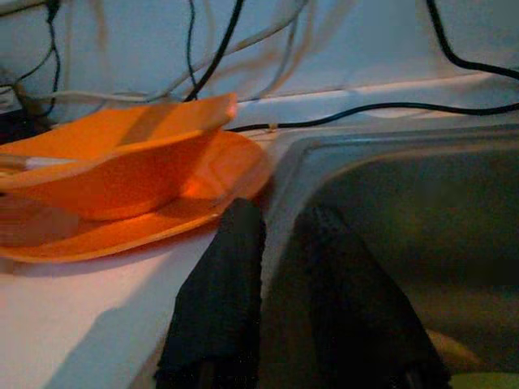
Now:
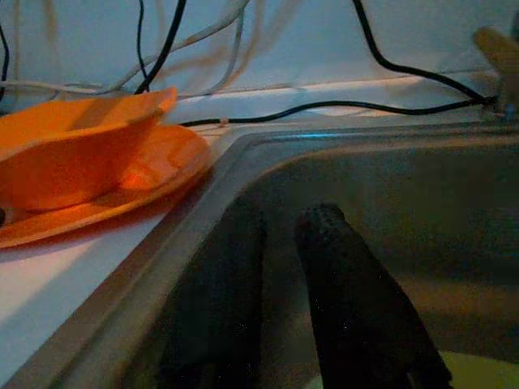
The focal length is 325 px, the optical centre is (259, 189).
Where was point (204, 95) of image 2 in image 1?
[252, 99]
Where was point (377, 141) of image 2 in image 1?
[445, 144]
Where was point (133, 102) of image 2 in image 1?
[191, 109]
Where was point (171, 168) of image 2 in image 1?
[231, 176]
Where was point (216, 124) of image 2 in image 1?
[264, 129]
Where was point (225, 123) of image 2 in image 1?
[274, 128]
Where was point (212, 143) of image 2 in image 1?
[265, 148]
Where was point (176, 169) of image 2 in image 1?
[236, 177]
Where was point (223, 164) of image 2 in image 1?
[283, 171]
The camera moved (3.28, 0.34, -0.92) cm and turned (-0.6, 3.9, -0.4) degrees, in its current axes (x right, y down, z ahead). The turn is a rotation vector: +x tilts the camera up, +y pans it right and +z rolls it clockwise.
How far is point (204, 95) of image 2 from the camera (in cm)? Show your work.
In image 1: (252, 99)
Lens distortion: small
Without the rotation = (252, 99) rotated by (0.6, -3.9, 0.4) degrees = (230, 95)
Disparity in x = 230 - 204 = 26 px
Pixels from centre = 230 - 259 = -29 px
Depth = (focal length × move right - pixels from centre × move ahead) / disparity = (325 × 3.28 - (-29) × (-0.92)) / 26 = (1066 - 26.68) / 26 = 1039.32 / 26 = 40.0 cm
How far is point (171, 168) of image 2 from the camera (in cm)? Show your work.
In image 1: (231, 176)
Lens distortion: small
Without the rotation = (231, 176) rotated by (0.6, -3.9, 0.4) degrees = (209, 172)
Disparity in x = 209 - 171 = 38 px
Pixels from centre = 209 - 259 = -50 px
Depth = (focal length × move right - pixels from centre × move ahead) / disparity = (325 × 3.28 - (-50) × (-0.92)) / 38 = (1066 - 46) / 38 = 1020 / 38 = 26.8 cm
